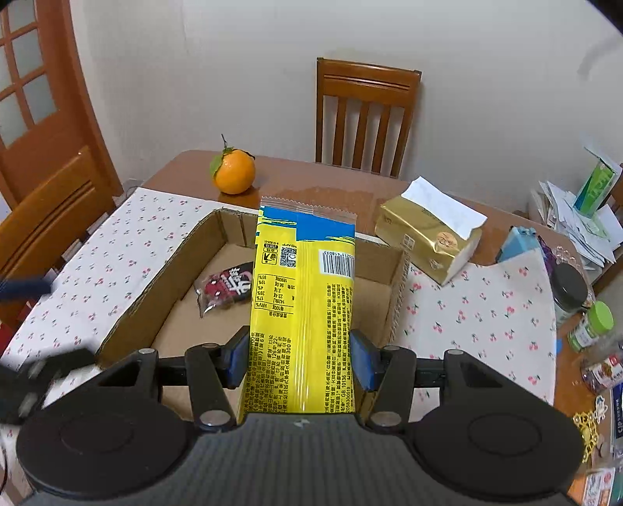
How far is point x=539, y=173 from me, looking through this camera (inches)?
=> Roughly 34.6 in.
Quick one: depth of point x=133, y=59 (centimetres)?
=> It's about 109.3 cm away.
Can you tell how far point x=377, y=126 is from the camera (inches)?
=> 40.2 in, roughly.
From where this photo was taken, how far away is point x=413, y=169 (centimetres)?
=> 114.6 cm, roughly.
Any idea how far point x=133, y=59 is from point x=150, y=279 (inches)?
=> Estimated: 60.5 in.
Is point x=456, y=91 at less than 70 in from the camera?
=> yep
